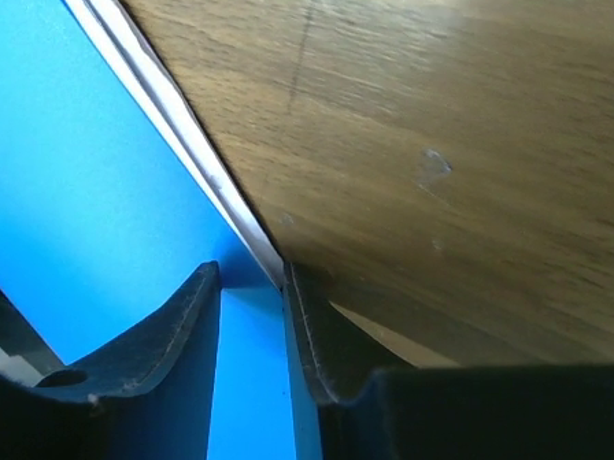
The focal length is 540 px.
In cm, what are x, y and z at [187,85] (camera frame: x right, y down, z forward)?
(-2.9, -3.5, 12.9)

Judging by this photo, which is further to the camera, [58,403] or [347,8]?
[347,8]

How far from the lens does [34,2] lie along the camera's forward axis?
0.455 ft

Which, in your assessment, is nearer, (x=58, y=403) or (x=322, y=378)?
(x=58, y=403)

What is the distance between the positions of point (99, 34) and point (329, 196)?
0.071m

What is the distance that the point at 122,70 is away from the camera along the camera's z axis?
134 mm

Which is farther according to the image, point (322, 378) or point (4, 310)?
point (4, 310)

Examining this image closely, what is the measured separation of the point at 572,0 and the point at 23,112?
0.557ft

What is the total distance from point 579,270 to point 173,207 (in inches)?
4.16

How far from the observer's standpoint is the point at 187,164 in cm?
14.1

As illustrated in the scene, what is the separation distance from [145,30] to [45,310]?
200mm

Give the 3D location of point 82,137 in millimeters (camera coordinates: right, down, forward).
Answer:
(-70, -29, 163)

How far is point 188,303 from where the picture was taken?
110 mm

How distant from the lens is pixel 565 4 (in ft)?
0.232

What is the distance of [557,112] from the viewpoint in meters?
0.081

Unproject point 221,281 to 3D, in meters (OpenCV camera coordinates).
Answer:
(-0.026, 0.015, 0.160)

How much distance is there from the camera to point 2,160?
0.209m

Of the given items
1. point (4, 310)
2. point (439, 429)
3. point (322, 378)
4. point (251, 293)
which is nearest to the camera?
point (439, 429)

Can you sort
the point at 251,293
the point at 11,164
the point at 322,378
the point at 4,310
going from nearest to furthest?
the point at 322,378
the point at 251,293
the point at 11,164
the point at 4,310

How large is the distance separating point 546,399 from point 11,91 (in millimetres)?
189

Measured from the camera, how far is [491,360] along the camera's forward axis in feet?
0.408

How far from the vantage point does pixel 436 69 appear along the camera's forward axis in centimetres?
8.7

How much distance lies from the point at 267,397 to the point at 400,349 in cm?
5.7
